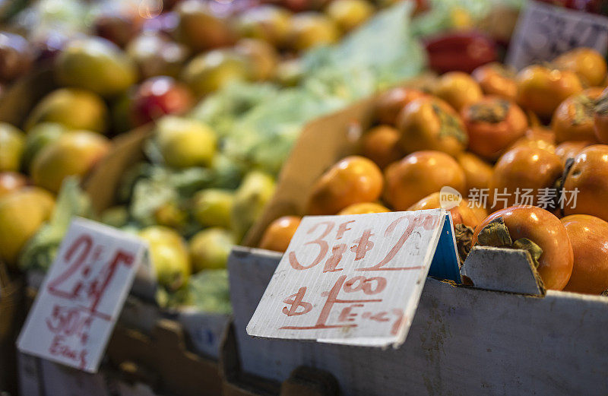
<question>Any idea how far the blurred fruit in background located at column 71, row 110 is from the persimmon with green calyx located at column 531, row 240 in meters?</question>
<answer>0.699 m</answer>
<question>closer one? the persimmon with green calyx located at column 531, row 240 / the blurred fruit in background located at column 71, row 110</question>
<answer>the persimmon with green calyx</answer>
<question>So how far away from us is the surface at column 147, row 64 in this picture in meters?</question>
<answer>1.092 m</answer>
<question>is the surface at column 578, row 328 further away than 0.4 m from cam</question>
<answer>yes</answer>
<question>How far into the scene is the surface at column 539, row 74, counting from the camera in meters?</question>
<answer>0.705 m</answer>
